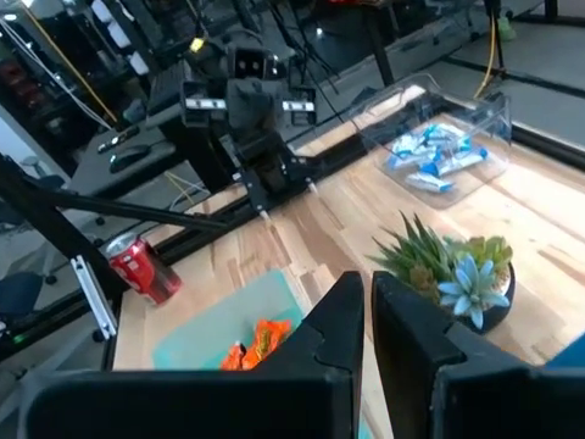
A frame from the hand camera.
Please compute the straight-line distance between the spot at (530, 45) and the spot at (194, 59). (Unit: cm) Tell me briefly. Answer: About 304.3 centimeters apart.
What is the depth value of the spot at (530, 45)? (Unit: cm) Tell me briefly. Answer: Roughly 271.4 centimeters from the viewpoint.
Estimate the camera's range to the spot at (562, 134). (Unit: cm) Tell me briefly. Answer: 185.9 centimeters from the camera.
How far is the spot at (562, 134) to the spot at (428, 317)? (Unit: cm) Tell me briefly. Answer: roughly 227.6 centimeters
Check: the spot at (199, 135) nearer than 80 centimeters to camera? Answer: No
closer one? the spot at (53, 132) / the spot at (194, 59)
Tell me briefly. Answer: Looks like the spot at (194, 59).
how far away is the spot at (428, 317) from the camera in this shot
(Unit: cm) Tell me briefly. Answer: Its depth is about 7.4 centimeters.
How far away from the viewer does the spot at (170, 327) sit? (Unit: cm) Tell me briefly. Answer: Depth: 64.2 centimeters.
